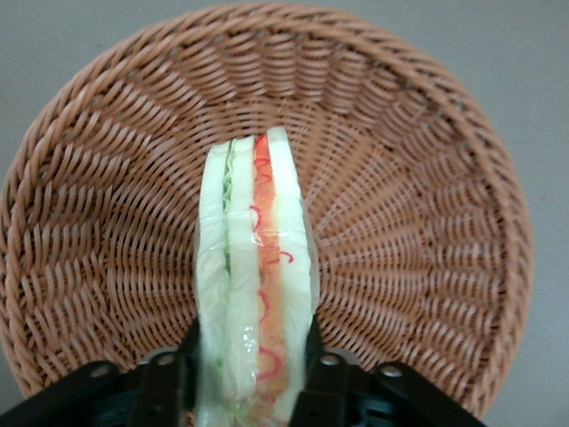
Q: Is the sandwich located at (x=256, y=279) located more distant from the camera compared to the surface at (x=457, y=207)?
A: Nope.
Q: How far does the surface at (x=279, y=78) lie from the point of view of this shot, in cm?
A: It's 21 cm away.
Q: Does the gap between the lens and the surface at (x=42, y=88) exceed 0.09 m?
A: Yep.
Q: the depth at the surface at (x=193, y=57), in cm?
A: Roughly 19 cm from the viewpoint.
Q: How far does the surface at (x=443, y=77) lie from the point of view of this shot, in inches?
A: About 7 in.
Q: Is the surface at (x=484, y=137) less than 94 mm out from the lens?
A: Nope.
